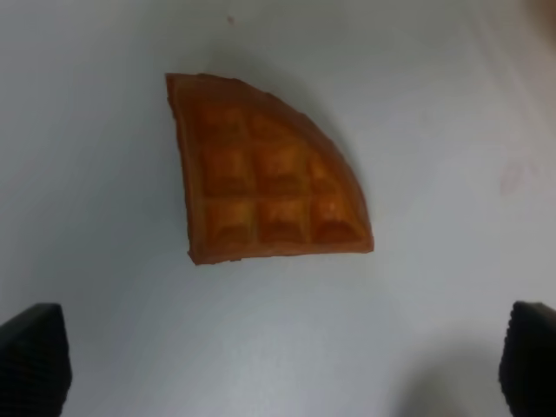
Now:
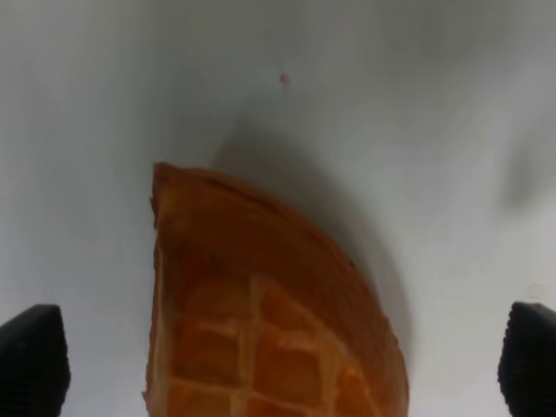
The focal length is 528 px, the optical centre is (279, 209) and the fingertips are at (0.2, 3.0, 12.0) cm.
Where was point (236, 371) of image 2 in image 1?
[244, 183]
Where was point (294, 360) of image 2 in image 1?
[277, 162]
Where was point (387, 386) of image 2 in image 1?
[338, 168]
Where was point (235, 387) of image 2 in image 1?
[246, 196]
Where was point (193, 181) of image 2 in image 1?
[190, 75]
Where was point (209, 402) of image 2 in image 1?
[233, 213]
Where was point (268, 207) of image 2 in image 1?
[238, 83]
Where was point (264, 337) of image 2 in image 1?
[255, 149]
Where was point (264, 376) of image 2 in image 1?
[262, 181]
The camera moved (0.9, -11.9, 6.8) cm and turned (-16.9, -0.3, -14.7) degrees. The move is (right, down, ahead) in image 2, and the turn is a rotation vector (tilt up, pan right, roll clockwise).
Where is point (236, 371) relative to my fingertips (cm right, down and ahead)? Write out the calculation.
Match in image 1: (244, 183)
Lens distortion: small
Without the rotation = (244, 183) rotated by (16.9, 0.3, 14.7) degrees = (274, 13)
Parallax in y = 13 - 371 = -358 px
Pixels from centre = 13 - 209 = -196 px
Depth = (focal length * move down - pixels from centre * move ahead) / parallax = (528 * (-11.9) - (-196) * 6.8) / (-358) = (-6283.2 - (-1332.8)) / (-358) = -4950.4 / (-358) = 13.8 cm
Right of the camera = (x - centre x) * depth / focal length = (236 - 279) * 13.8 / 528 = -1.1 cm
Down from the camera = (y - centre y) * depth / focal length = (371 - 209) * 13.8 / 528 = 4.2 cm
From the fingertips = (right, down, depth) - fingertips = (-1.1, 4.2, 13.8) - (0.2, 3.0, 12.0) = (-1.3, 1.2, 1.8) cm
Is that point where the fingertips would close? no
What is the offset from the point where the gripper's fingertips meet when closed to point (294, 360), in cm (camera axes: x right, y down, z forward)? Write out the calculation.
Match in image 1: (277, 162)
Lens distortion: small
Without the rotation = (277, 162) rotated by (16.9, 0.3, 14.7) degrees = (314, -1)
Parallax in y = -1 - 360 = -361 px
Pixels from centre = -1 - 209 = -210 px
Depth = (focal length * move down - pixels from centre * move ahead) / parallax = (528 * (-11.9) - (-210) * 6.8) / (-361) = (-6283.2 - (-1428)) / (-361) = -4855.2 / (-361) = 13.4 cm
Right of the camera = (x - centre x) * depth / focal length = (294 - 279) * 13.4 / 528 = 0.4 cm
Down from the camera = (y - centre y) * depth / focal length = (360 - 209) * 13.4 / 528 = 3.8 cm
From the fingertips = (right, down, depth) - fingertips = (0.4, 3.8, 13.4) - (0.2, 3.0, 12.0) = (0.2, 0.8, 1.4) cm
Is that point where the fingertips would close? maybe
